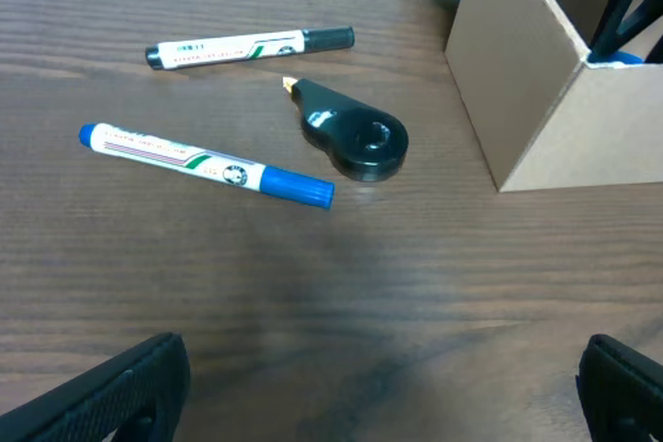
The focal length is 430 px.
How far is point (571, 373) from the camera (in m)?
0.207
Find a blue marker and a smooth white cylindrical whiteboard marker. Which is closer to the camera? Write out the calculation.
Blue marker: at (191, 160), depth ≈ 22.6 cm
Smooth white cylindrical whiteboard marker: at (172, 55), depth ≈ 26.9 cm
Comparison: 22.6 < 26.9
Answer: blue marker
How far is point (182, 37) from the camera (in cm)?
29.9
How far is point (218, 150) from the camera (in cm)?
24.9
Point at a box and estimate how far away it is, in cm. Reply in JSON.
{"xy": [582, 122], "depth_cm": 20.9}
